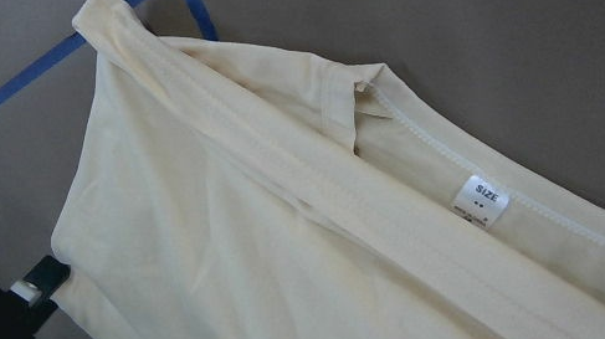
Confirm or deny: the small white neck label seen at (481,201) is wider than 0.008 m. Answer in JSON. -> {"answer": true}
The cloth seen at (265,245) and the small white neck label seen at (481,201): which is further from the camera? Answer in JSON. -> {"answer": "cloth"}
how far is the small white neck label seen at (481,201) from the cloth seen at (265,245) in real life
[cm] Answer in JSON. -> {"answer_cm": 12.0}
